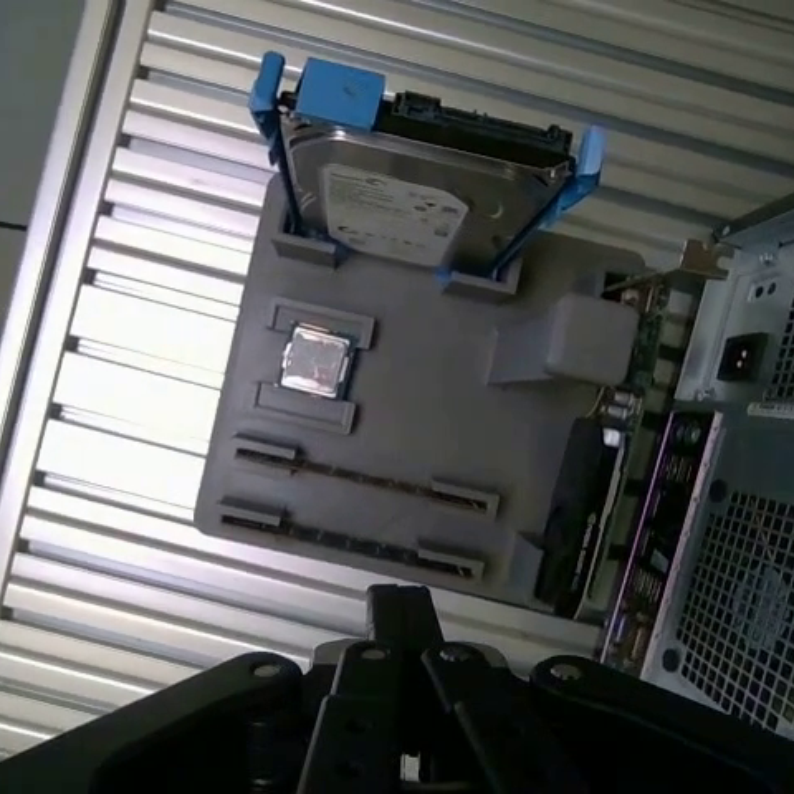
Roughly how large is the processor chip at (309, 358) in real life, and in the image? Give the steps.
Physical size ≈ 3.5 cm
Opposite edges: (283, 352), (347, 369)
Size in pixels = √((347 − 283)² + (369 − 352)²) = 66 px
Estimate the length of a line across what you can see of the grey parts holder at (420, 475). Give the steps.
Physical size ≈ 16.5 cm
Opposite edges: (378, 572), (442, 280)
Size in pixels = √((442 − 378)² + (572 − 280)²) = 299 px
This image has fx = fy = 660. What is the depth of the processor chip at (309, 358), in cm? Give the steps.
Distance = focal length × physical size / size in pixels = 660 × 3.5 / 66 = 35.0 cm
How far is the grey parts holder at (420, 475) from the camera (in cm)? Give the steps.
Distance = focal length × physical size / size in pixels = 660 × 16.5 / 299 = 36.4 cm
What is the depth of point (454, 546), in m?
0.362
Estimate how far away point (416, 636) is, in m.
0.131
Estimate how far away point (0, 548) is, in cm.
36.8
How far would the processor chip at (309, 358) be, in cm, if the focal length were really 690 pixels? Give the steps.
Distance = focal length × physical size / size in pixels = 690 × 3.5 / 66 = 36.6 cm
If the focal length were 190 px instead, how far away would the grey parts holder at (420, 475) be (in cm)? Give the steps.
Distance = focal length × physical size / size in pixels = 190 × 16.5 / 299 = 10.5 cm
